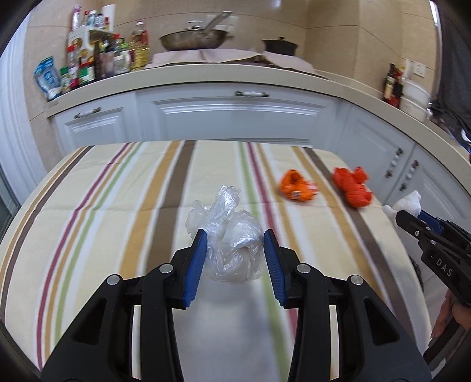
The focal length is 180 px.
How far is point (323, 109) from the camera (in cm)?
65.1
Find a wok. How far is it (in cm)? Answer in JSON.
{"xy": [191, 40], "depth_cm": 52.3}
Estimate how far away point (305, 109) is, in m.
0.642
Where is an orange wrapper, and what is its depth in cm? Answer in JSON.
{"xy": [295, 189], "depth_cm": 25.4}
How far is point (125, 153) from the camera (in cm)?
35.8
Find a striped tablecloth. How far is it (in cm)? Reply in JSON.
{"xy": [123, 200], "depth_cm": 24.5}
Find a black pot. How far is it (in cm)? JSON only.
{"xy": [280, 45], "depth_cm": 65.0}
